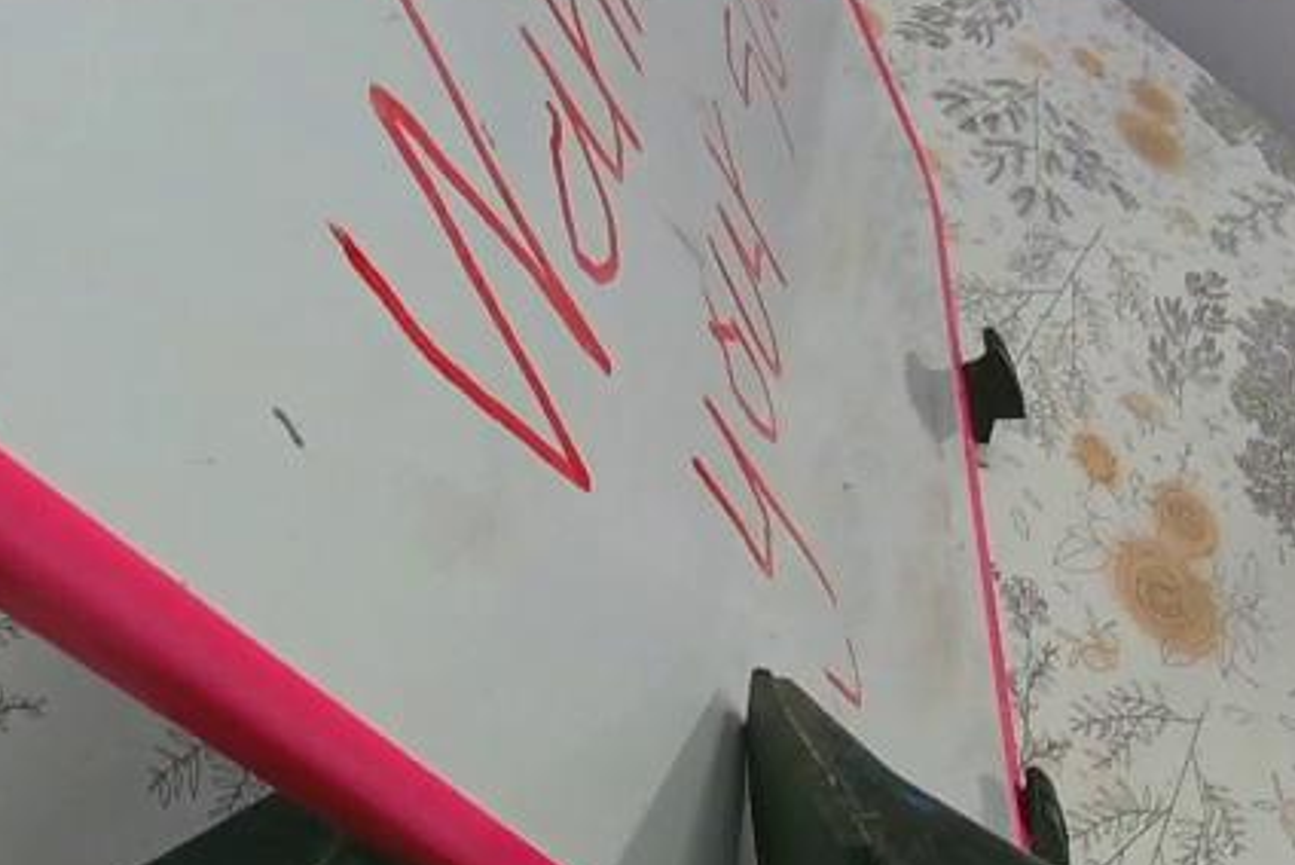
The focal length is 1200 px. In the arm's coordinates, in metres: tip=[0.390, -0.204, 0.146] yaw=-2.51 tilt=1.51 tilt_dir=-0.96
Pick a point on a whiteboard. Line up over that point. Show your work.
Whiteboard: pixel (352, 252)
Spot straight below the gripper: (612, 697)
Error right in the image: about -0.043 m
Error up in the image: about 0.008 m
Image right, in the arm's axes = (cos(yaw), sin(yaw)) = (cos(-2.51), sin(-2.51)) = (-0.807, -0.590)
Image up, in the arm's axes = (-sin(yaw), cos(yaw)) = (0.590, -0.807)
Move = error right * image right + error up * image up = -0.043 * (-0.807, -0.590) + 0.008 * (0.590, -0.807) = (0.039, 0.019) m
Goal = tip + move = (0.390, -0.204) + (0.039, 0.019) = (0.429, -0.185) m
Length of the move = sqrt(0.039^2 + 0.019^2) = 0.043 m
Lined up to begin with (within 0.02 m)? 0.043 >= 0.02, so no
